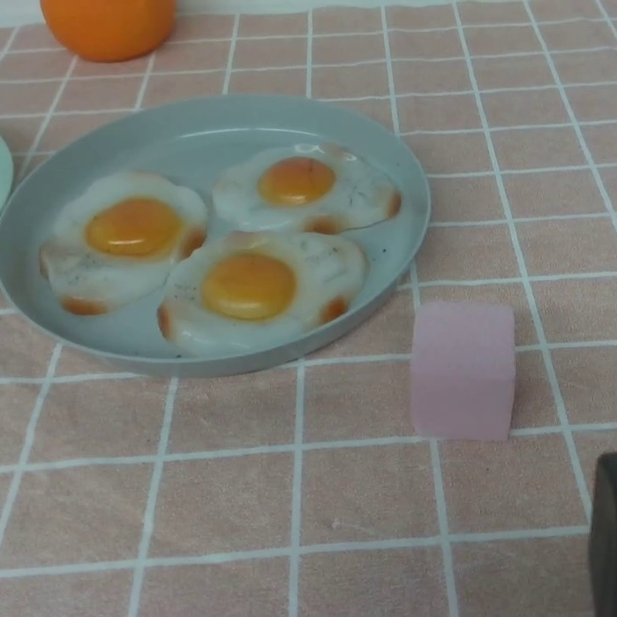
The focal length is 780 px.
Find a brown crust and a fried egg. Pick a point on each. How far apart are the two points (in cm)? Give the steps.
Brown crust: at (81, 307), depth ≈ 31.8 cm
Fried egg: at (130, 228), depth ≈ 34.4 cm
Difference in the image plane ≈ 3.7 cm
Depth difference = 34.4 - 31.8 = 2.6 cm
Straight-line distance = sqrt(difference in the image plane^2 + depth difference^2) = sqrt(3.7^2 + 2.6^2) = 4.5 cm
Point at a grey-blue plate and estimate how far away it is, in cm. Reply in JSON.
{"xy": [184, 140], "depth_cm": 39.9}
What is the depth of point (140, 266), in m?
0.33
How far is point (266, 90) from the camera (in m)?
0.45
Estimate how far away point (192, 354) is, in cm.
29.9
